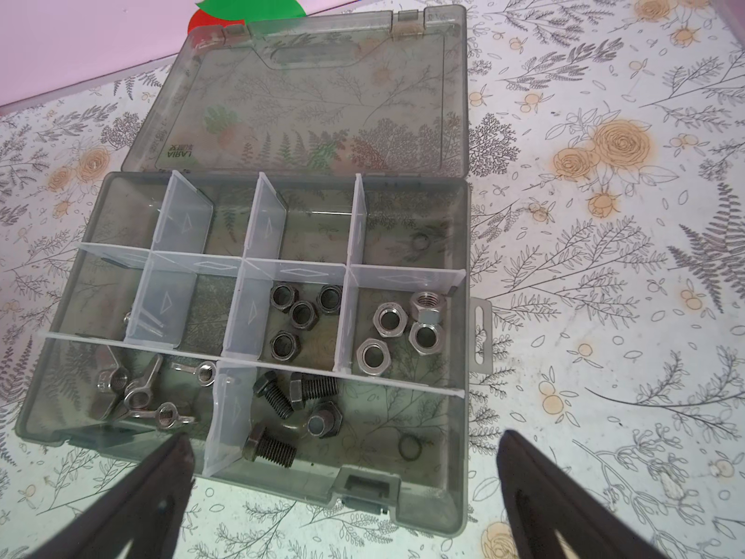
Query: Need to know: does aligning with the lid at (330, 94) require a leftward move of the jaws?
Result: yes
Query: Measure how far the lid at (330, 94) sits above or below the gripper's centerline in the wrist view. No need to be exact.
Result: Around 10 cm up, I think.
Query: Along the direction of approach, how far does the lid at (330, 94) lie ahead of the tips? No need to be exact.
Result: 30 cm more.
